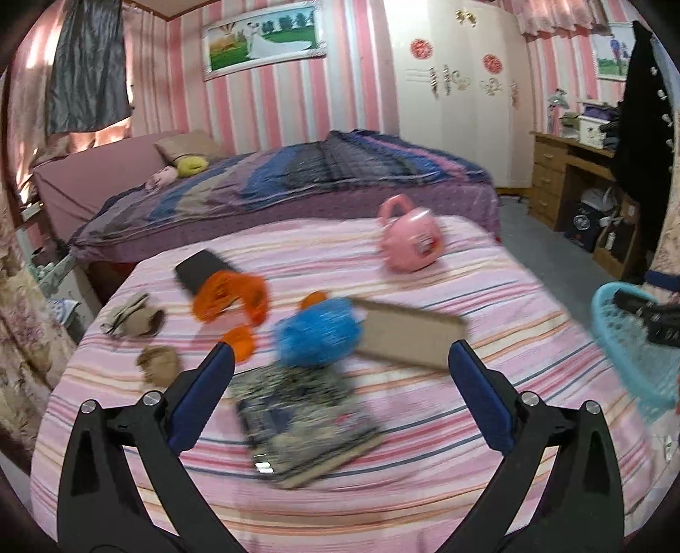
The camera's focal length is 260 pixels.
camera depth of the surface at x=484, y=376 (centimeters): 7.8
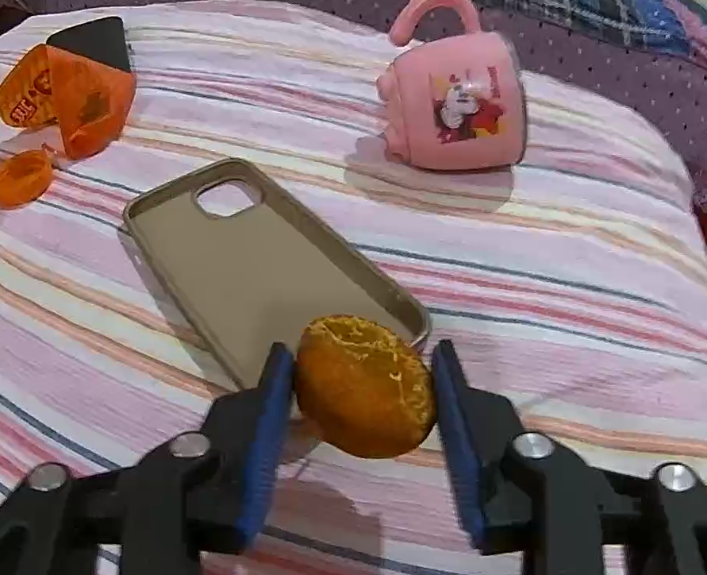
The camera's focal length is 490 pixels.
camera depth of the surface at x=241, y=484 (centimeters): 7.2
